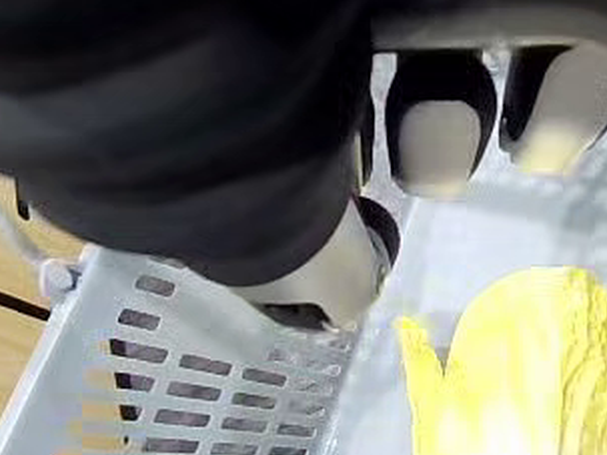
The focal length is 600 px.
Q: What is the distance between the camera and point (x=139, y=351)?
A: The camera is 0.32 m from point (x=139, y=351).
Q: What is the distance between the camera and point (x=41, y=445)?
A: The camera is 0.28 m from point (x=41, y=445).
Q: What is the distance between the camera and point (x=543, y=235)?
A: The camera is 0.35 m from point (x=543, y=235).
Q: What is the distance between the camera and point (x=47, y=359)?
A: The camera is 0.28 m from point (x=47, y=359).
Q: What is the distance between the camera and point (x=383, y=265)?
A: The camera is 0.12 m from point (x=383, y=265).
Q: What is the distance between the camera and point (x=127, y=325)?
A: The camera is 0.31 m from point (x=127, y=325).
